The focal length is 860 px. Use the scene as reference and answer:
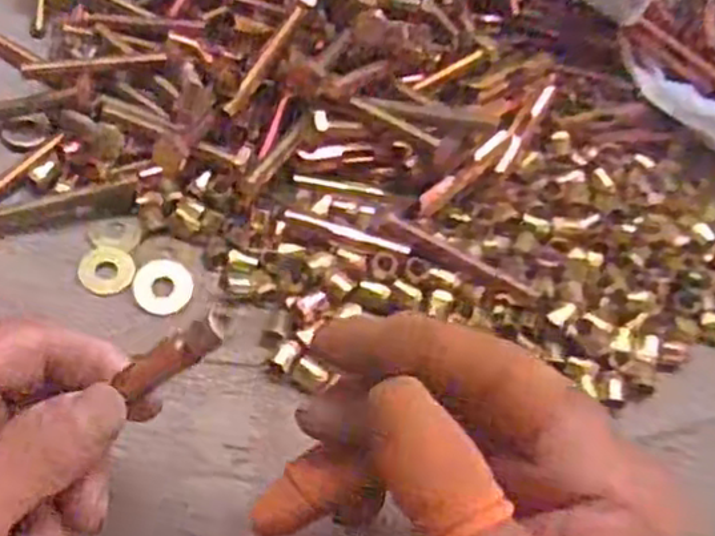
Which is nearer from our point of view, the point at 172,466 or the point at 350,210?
the point at 172,466

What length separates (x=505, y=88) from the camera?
0.375 m

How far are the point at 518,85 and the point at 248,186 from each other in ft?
0.418

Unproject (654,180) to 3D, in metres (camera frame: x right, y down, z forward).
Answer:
(0.114, -0.035, 0.382)

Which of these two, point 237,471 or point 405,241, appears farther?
point 405,241

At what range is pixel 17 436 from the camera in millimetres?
209

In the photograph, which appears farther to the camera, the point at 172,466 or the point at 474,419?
the point at 172,466

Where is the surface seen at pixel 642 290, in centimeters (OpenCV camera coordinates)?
(9.8, 0.9, 33.9)

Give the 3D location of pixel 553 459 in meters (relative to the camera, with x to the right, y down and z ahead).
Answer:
(0.041, 0.043, 0.205)

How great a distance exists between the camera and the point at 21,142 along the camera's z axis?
33.1 cm

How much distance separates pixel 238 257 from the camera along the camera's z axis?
0.314 metres

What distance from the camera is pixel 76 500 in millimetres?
226

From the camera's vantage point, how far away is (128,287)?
30.4cm

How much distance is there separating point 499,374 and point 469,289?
113 millimetres

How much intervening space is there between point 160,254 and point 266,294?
4.4 centimetres

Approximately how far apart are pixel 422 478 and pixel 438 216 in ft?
0.524

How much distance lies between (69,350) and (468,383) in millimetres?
107

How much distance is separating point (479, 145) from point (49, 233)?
0.551 feet

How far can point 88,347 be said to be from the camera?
234mm

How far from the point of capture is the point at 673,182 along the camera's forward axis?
38.5cm

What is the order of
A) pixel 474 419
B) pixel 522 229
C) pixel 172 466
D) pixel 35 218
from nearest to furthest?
pixel 474 419 → pixel 172 466 → pixel 35 218 → pixel 522 229

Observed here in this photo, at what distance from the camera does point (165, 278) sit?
1.000 feet

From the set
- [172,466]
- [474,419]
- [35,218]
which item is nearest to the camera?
[474,419]
